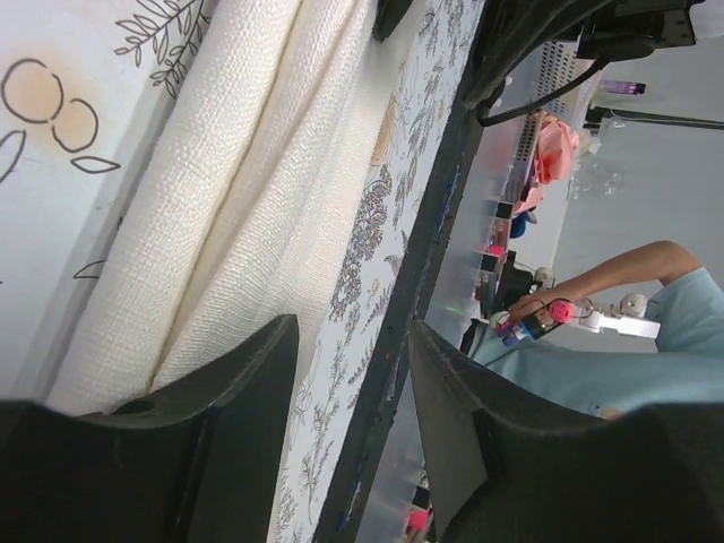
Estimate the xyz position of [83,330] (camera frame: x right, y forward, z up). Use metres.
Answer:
(-0.050, 0.081, -0.010)

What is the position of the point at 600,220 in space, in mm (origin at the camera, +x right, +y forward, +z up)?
(1371, 2443, 308)

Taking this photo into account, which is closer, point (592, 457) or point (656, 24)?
point (592, 457)

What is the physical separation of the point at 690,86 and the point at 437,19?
3003 mm

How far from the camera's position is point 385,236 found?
244 millimetres

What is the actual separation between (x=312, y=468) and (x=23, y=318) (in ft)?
0.595

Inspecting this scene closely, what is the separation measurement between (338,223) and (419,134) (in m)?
0.126

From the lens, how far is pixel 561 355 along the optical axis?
1.018m

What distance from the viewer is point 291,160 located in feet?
0.367

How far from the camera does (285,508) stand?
8.16 inches

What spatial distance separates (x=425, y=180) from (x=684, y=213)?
2.670m

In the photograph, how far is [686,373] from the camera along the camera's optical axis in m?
0.879

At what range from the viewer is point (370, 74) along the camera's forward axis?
15.7cm

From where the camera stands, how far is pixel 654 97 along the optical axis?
2.486 m

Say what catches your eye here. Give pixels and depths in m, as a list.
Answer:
- napkin (226,204): 0.102 m

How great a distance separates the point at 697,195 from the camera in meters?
2.324

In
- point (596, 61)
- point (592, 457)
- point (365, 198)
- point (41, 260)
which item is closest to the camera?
point (592, 457)

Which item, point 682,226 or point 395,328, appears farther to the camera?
point 682,226
